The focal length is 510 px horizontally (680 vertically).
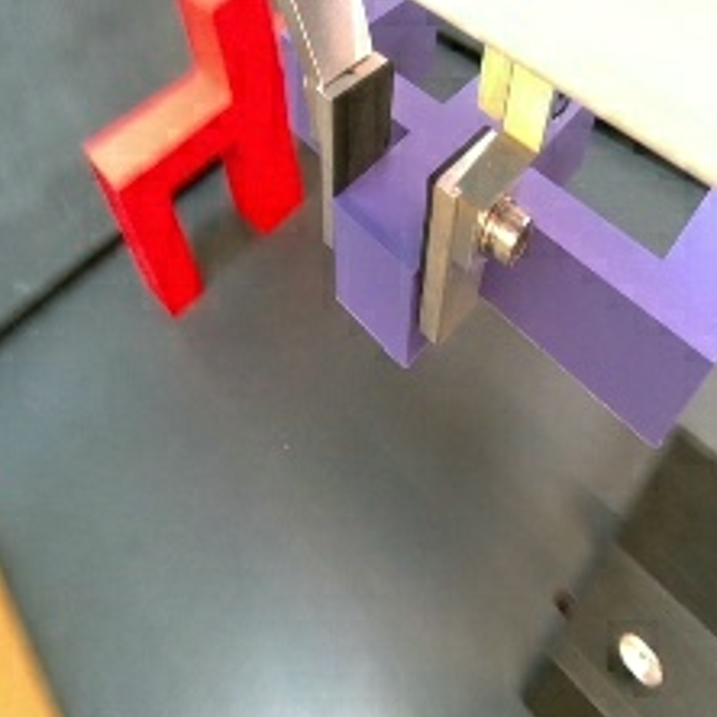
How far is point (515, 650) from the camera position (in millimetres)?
183

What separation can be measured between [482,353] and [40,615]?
8.25 inches

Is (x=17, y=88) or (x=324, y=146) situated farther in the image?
(x=17, y=88)

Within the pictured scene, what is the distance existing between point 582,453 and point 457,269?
0.12m

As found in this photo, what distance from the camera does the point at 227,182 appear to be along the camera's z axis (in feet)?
1.05

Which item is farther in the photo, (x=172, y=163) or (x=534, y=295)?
(x=172, y=163)

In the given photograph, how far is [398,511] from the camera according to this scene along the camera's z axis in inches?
8.32

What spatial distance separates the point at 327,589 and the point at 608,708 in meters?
0.10

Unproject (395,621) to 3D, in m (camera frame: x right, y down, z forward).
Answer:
(0.014, 0.075, 0.192)

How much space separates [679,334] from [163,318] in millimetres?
238

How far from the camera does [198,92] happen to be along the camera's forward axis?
0.25 metres

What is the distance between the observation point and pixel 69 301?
0.28 m

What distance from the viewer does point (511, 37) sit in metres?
0.07

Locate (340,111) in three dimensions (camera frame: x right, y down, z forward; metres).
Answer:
(-0.005, -0.052, 0.142)

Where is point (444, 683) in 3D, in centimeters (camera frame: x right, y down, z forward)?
(3.1, 8.8, 18.0)

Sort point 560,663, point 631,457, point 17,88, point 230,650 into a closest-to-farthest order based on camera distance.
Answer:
point 560,663, point 230,650, point 631,457, point 17,88

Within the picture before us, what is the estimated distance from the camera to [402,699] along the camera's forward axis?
0.588ft

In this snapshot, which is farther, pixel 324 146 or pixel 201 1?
pixel 201 1

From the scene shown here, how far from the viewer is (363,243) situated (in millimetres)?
150

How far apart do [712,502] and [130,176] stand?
0.813 ft

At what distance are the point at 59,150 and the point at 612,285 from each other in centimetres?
28.6

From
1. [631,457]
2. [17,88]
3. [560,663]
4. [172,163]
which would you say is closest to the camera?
[560,663]

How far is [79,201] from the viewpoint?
0.939ft
